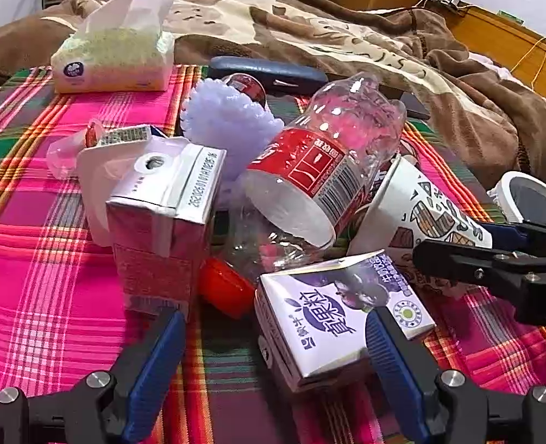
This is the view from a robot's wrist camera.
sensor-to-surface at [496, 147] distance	28.1 inches.
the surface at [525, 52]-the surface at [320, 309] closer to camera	The surface at [320, 309].
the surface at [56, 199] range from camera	7.6 inches.
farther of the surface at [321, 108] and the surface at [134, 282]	The surface at [321, 108].
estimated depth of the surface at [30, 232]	6.7 inches.
